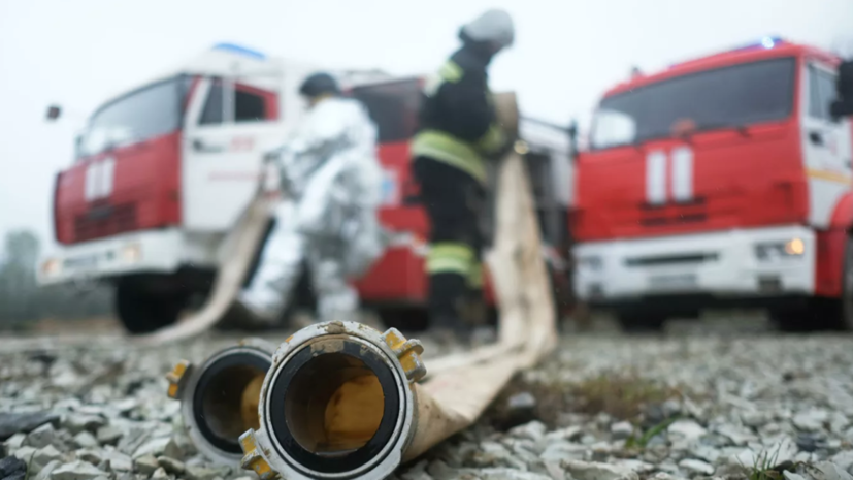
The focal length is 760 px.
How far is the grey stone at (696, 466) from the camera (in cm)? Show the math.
Edges: (680, 461), (713, 471)
Actual span ≈ 7.5 cm
Span in the image = √((713 − 680)² + (471 − 461)²) = 34 px
Distance from the camera = focal length × actual span / span in the image = 760 × 7.5 / 34 = 167.6 cm
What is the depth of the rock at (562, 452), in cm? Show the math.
Edges: (540, 454), (591, 452)
Actual span ≈ 12.0 cm
Span in the image = √((591 − 540)² + (454 − 452)²) = 51 px
Distance from the camera = focal length × actual span / span in the image = 760 × 12.0 / 51 = 178.8 cm
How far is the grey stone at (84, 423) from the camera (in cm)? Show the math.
Edges: (63, 426), (103, 417)
Actual span ≈ 10.2 cm
Span in the image = √((103 − 63)² + (426 − 417)²) = 41 px
Distance from the camera = focal length × actual span / span in the image = 760 × 10.2 / 41 = 189.1 cm
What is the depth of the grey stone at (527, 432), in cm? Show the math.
Edges: (509, 430), (542, 437)
Actual span ≈ 9.0 cm
Span in the image = √((542 − 509)² + (437 − 430)²) = 34 px
Distance from the camera = focal length × actual span / span in the image = 760 × 9.0 / 34 = 201.2 cm
